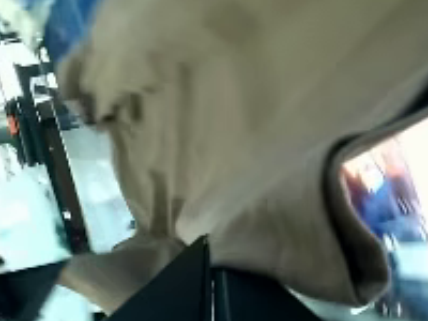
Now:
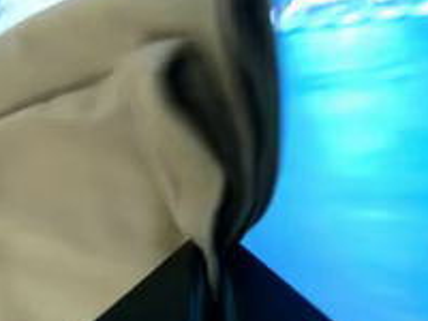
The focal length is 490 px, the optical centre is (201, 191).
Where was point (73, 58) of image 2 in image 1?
out of view
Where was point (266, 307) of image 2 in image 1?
on the gripper
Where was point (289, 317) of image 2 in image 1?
on the gripper
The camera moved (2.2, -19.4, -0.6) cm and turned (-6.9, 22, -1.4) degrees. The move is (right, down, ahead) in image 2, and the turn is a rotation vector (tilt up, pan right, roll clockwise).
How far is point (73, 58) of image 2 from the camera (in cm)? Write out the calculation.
Match in image 1: out of view, so can't triangulate
Depth ≈ 18.4 cm
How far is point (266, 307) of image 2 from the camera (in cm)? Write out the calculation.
Match in image 1: it moves with the camera, so can't triangulate
Depth ≈ 11.3 cm
